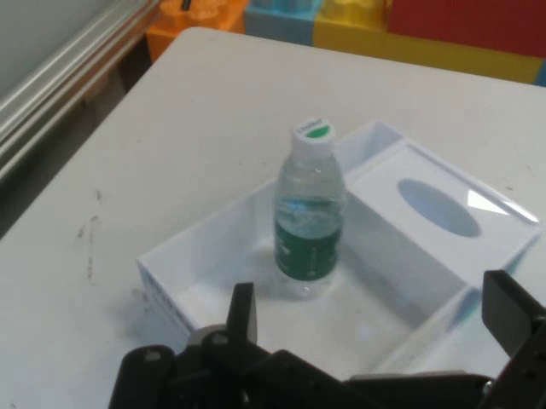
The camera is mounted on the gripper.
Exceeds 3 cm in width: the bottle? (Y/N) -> Y.
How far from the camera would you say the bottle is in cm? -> 40.2 cm.
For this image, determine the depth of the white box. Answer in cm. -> 46.2 cm.
